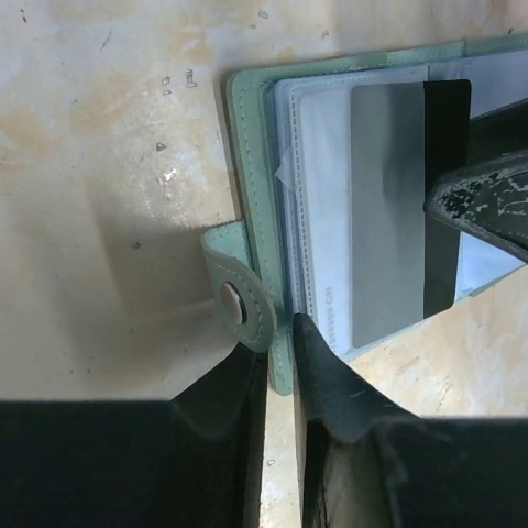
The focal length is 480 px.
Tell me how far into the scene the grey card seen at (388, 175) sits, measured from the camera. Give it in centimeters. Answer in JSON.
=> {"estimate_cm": 15.4}
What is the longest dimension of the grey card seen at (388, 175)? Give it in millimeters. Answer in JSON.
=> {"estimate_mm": 85}
